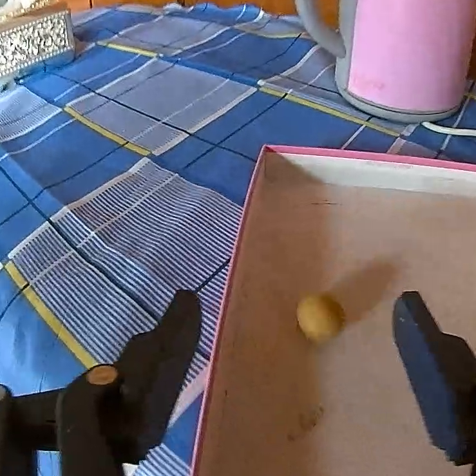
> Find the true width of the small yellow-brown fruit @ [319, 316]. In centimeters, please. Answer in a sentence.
The real-world width of the small yellow-brown fruit @ [319, 316] is close to 2.6 centimeters.
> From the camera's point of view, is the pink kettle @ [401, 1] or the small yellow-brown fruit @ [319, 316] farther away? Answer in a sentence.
Looking at the small yellow-brown fruit @ [319, 316] and the pink kettle @ [401, 1], the one further back is the pink kettle.
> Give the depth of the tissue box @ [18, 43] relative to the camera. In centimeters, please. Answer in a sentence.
The z-distance from the camera to the tissue box @ [18, 43] is 43.3 centimeters.
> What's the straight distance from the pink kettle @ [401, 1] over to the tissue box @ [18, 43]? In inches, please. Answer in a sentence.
In the real scene, the pink kettle @ [401, 1] and the tissue box @ [18, 43] are separated by 19.9 inches, point to point.
